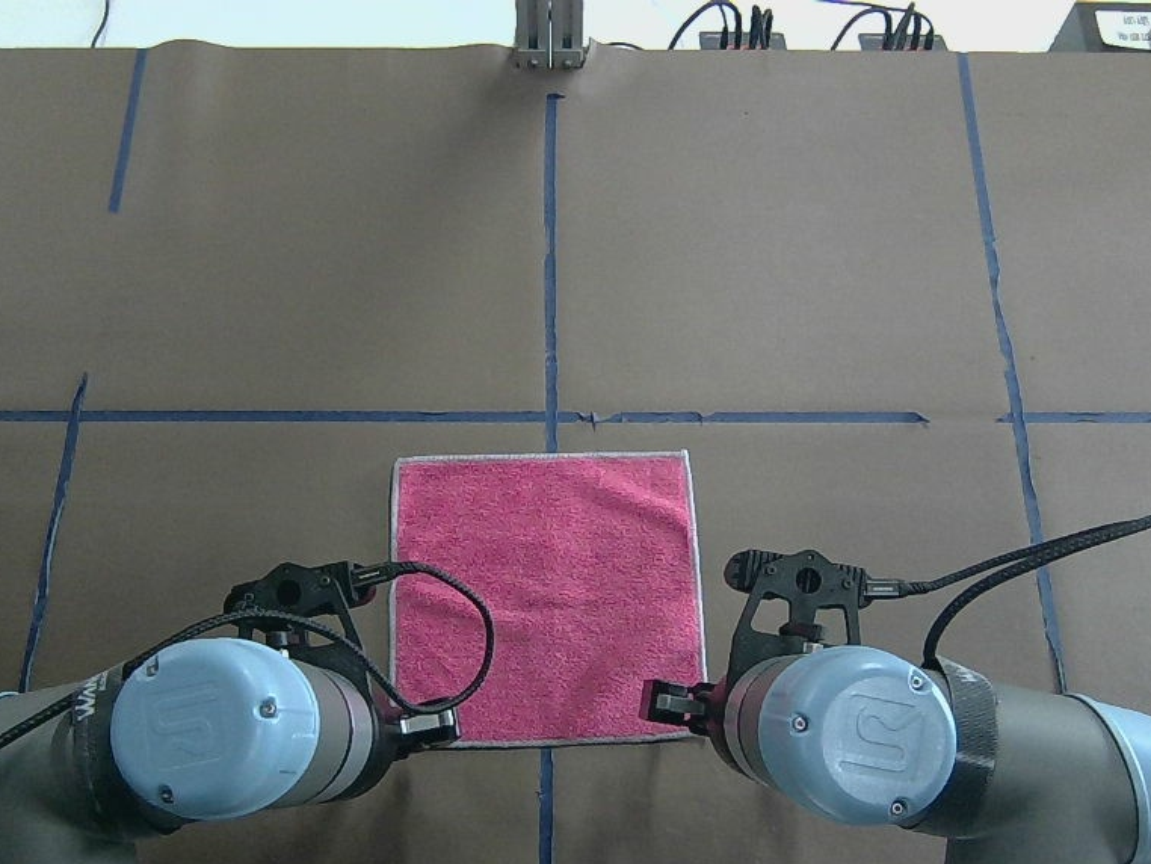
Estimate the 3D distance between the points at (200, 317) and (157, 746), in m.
0.59
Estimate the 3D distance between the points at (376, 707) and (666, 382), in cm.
42.5
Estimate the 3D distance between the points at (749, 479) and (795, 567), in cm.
27.7
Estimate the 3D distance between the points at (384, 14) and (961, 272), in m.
0.71
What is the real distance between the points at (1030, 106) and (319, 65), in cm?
69.0
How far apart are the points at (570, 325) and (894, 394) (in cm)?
28.7
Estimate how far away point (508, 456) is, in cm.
88.1
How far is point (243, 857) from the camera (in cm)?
76.7
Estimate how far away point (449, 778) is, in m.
0.79
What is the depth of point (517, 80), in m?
1.02
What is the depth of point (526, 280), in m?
0.94
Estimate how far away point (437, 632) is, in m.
0.83
